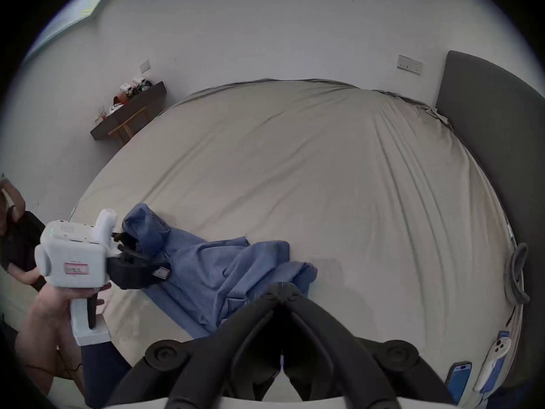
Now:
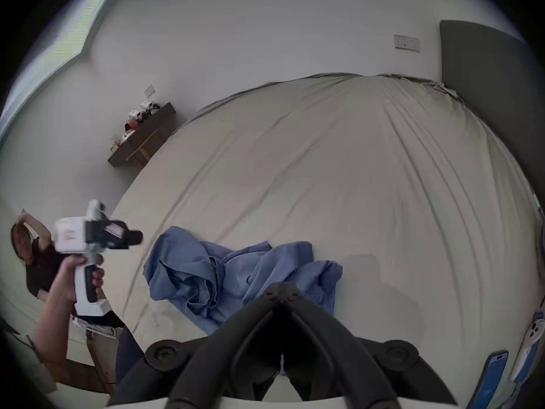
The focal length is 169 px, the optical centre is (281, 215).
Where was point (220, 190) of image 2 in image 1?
[202, 179]
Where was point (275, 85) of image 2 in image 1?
[270, 82]
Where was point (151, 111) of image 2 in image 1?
[142, 87]
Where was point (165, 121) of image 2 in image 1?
[154, 100]
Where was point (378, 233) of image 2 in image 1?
[353, 241]
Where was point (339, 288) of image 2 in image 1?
[312, 289]
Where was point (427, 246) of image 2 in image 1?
[398, 258]
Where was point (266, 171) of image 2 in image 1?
[251, 167]
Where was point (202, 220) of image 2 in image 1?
[181, 208]
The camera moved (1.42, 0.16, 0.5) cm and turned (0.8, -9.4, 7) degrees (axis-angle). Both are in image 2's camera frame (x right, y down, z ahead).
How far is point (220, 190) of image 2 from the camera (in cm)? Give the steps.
Same point in image 1: (202, 179)
Lens distortion: too large to triangulate
Depth by eye ≈ 41.0 cm
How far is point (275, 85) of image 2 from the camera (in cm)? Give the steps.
Same point in image 1: (270, 82)
Lens distortion: too large to triangulate
Depth by eye ≈ 92.1 cm
